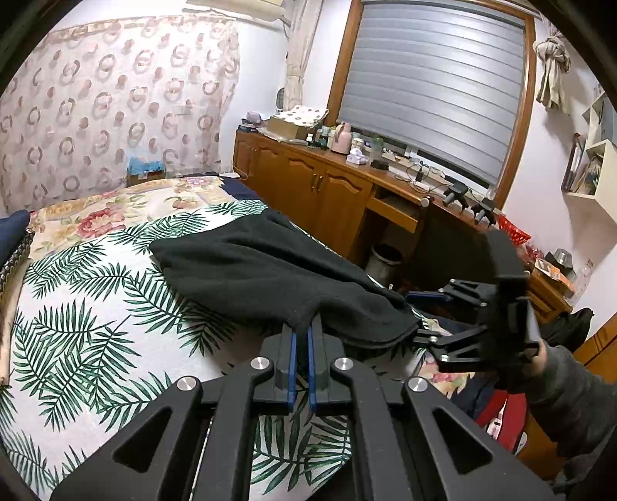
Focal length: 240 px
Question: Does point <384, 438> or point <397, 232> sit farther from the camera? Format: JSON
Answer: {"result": "point <397, 232>"}

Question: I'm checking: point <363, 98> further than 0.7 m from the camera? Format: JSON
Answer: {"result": true}

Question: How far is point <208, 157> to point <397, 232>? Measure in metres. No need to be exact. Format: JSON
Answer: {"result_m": 1.7}

